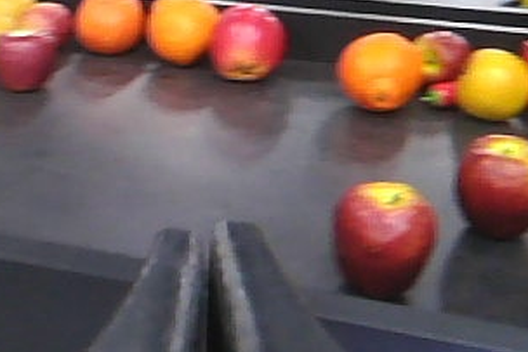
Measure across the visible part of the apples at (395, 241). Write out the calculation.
Actual size ~ 7.0 cm
Edge pixels: (334, 241), (435, 241)
Size in pixels = 435 - 334 = 101 px
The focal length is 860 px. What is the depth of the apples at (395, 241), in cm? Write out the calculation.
Distance = focal length * actual size / size in pixels = 860 * 7.0 / 101 = 59.6 cm
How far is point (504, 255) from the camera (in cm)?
70.1
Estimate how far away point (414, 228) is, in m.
0.604
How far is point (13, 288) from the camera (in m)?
0.549
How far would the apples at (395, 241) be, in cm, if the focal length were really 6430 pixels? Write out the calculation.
Distance = focal length * actual size / size in pixels = 6430 * 7.0 / 101 = 445.6 cm
